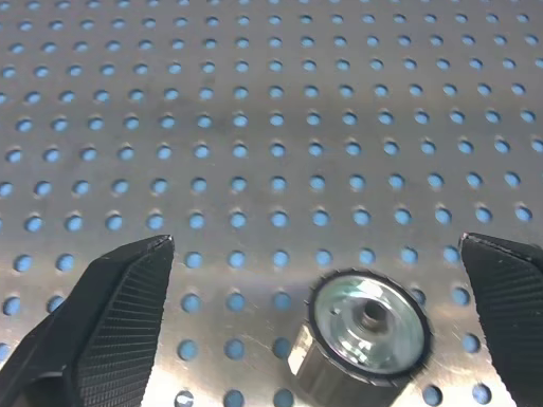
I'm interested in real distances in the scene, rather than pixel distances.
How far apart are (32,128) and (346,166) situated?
0.162 meters

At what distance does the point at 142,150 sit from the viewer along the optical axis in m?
0.209

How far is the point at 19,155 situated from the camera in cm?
20.9

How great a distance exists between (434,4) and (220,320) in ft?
0.772

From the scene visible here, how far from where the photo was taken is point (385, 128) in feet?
0.717

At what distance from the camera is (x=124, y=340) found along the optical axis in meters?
0.073

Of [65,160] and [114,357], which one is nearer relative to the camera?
[114,357]

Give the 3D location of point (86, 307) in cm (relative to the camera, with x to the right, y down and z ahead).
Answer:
(-3.0, 1.7, 6.7)

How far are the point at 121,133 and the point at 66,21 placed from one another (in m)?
0.099

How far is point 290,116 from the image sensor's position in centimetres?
22.1

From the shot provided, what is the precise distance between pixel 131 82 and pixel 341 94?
0.116 m

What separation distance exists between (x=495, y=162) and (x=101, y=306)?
0.204 meters

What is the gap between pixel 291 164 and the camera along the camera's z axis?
0.207 meters

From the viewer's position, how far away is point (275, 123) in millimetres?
222

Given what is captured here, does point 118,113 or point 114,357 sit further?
point 118,113

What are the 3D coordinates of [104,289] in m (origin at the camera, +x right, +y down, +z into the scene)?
(-0.029, 0.015, 0.071)

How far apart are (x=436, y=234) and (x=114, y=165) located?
0.513ft

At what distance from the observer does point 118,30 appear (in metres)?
0.250

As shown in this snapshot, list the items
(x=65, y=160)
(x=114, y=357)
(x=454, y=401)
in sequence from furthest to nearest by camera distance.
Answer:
1. (x=65, y=160)
2. (x=454, y=401)
3. (x=114, y=357)

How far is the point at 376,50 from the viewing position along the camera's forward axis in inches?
9.69

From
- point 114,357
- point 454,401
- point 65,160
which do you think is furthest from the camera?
point 65,160

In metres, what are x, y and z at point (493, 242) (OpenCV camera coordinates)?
(0.049, 0.009, 0.093)
